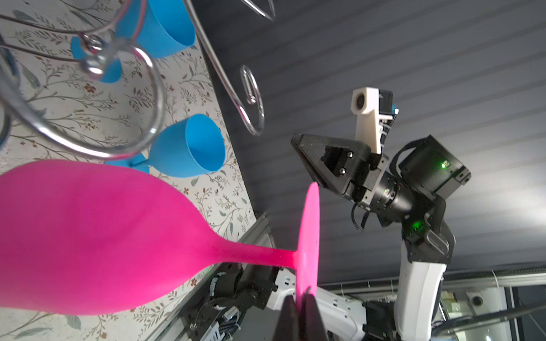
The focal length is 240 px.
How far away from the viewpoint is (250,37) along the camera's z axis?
71.4cm

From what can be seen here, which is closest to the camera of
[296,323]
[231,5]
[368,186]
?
[296,323]

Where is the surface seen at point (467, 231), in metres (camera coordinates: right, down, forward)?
(0.538, 0.157, 0.612)

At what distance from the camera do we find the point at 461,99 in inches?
21.69

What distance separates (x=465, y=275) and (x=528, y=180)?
0.935 ft

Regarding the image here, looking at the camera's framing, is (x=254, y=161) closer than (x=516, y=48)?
No

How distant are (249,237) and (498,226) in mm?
678

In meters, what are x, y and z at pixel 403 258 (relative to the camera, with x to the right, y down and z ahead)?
(0.215, 0.135, 0.375)

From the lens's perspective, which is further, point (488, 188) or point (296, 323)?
point (488, 188)

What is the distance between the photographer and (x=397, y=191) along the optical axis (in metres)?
0.320

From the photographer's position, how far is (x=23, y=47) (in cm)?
34.7

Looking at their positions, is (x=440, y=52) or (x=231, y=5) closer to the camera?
(x=440, y=52)

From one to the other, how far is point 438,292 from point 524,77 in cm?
51.3

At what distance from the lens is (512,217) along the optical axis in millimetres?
565

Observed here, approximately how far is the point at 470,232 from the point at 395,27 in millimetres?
550

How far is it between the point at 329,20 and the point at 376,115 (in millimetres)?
446

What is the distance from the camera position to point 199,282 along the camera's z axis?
0.521m

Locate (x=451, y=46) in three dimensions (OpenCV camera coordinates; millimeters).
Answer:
(431, -279, 537)

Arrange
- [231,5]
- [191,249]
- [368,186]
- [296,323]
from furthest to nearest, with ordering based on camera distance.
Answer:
1. [231,5]
2. [368,186]
3. [191,249]
4. [296,323]

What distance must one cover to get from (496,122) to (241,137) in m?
0.695

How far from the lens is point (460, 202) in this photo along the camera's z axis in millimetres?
602

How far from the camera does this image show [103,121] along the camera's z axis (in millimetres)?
416

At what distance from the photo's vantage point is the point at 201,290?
0.513 m
